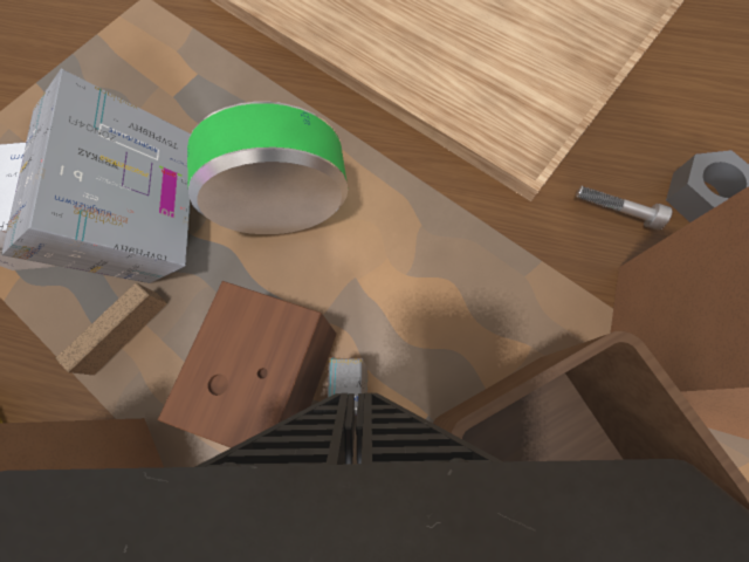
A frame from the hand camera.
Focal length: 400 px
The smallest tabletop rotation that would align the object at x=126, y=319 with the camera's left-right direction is 49°.
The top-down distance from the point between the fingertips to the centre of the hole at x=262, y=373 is 0.051m.
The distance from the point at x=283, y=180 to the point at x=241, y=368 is 0.094m.
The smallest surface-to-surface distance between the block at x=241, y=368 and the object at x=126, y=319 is 0.055m.
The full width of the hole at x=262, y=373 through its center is 0.005m.
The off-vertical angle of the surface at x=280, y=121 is 68°.
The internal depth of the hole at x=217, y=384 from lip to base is 0.003m.
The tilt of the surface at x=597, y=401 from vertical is 0°.
